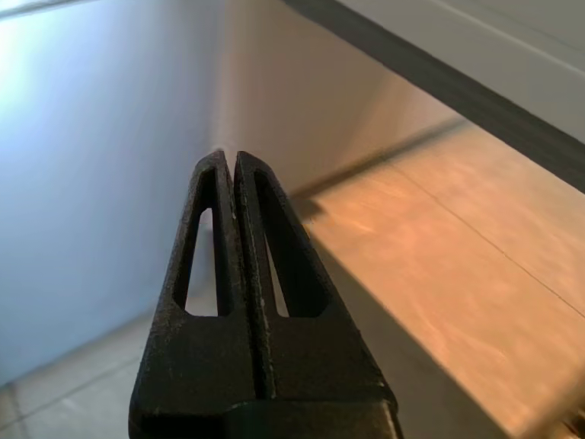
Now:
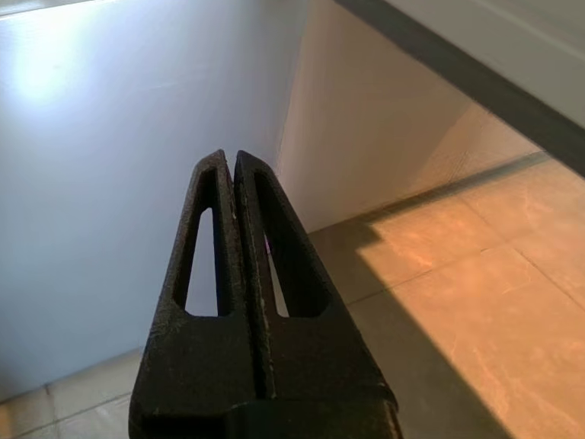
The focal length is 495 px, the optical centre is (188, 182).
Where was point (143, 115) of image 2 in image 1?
[77, 102]
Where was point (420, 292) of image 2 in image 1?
[363, 256]
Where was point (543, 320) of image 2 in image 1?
[473, 270]
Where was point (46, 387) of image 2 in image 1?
[9, 386]
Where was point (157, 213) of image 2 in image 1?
[101, 199]
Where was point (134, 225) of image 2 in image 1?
[80, 213]
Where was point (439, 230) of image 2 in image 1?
[376, 198]
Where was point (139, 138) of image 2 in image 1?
[75, 125]
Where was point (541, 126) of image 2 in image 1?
[417, 71]
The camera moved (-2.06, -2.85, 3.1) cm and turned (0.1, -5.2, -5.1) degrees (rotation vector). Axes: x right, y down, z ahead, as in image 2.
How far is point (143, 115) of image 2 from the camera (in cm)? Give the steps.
In image 1: (77, 102)
Lens distortion: small
Corrected for the turn = (77, 102) rotated by (-0.1, 5.2, 5.1) degrees = (131, 97)
Shift in y = 97 - 115 = -18 px
Pixels from centre = 97 - 182 = -85 px
Depth = (focal length · move down - pixels from centre · move ahead) / shift = (495 · (-2.85) - (-85) · 3.1) / (-18) = (-1410.75 - (-263.5)) / (-18) = -1147.25 / (-18) = 63.7 cm
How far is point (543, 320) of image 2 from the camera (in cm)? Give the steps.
In image 1: (473, 270)
Lens distortion: too large to triangulate
Depth by eye ≈ 110.6 cm
